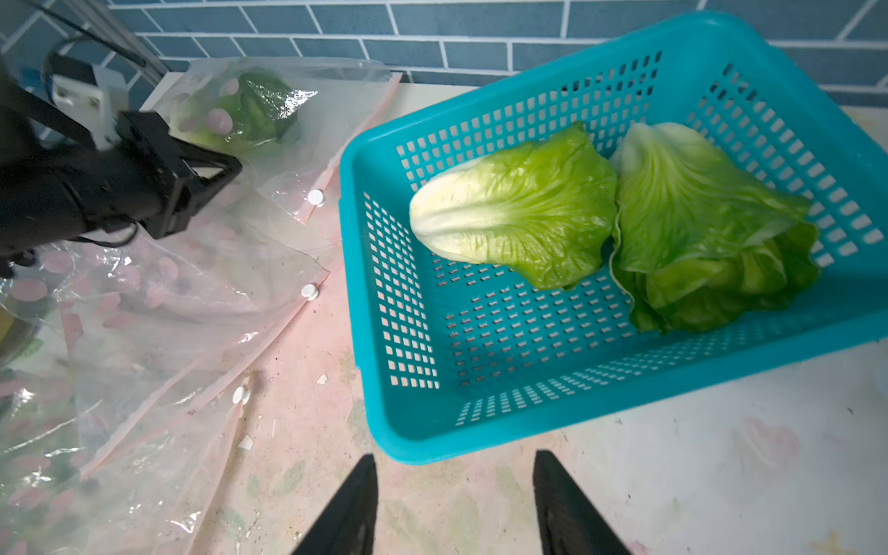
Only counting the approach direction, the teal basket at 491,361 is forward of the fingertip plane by 17.1 cm.
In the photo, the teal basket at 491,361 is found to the right of the gripper.
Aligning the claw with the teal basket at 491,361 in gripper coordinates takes 3.8 cm right and 10.0 cm down.
